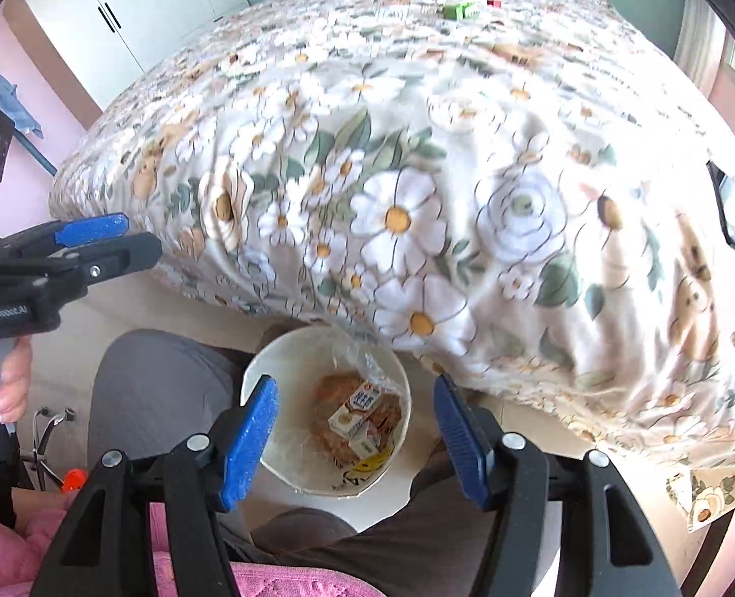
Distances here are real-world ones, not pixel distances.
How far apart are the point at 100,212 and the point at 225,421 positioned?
20.35 inches

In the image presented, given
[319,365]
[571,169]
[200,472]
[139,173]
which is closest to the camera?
[200,472]

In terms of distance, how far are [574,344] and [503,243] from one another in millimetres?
83

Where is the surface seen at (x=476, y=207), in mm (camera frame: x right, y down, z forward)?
(72, -60, 190)

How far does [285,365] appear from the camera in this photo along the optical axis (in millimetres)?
511

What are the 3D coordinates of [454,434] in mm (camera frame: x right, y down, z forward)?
(29, 44, 93)

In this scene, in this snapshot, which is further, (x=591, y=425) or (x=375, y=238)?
(x=591, y=425)

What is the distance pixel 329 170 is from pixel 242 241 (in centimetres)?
10.9

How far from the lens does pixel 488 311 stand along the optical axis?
19.5 cm

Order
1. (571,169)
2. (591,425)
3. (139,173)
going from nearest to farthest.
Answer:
1. (571,169)
2. (591,425)
3. (139,173)

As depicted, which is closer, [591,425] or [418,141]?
[418,141]

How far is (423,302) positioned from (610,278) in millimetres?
135

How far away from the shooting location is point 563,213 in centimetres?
16.7

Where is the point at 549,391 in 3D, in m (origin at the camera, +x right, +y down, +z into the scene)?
(0.207, 0.104, 0.298)

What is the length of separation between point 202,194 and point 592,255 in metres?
0.34

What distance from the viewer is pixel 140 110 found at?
0.46 m

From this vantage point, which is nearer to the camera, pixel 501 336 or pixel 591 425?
pixel 501 336

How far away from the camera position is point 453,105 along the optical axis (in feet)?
0.70

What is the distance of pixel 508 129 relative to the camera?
0.648 feet

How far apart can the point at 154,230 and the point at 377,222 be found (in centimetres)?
29.3

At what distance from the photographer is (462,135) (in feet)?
0.67

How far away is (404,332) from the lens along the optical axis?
0.24 m

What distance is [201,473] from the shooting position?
0.06 meters
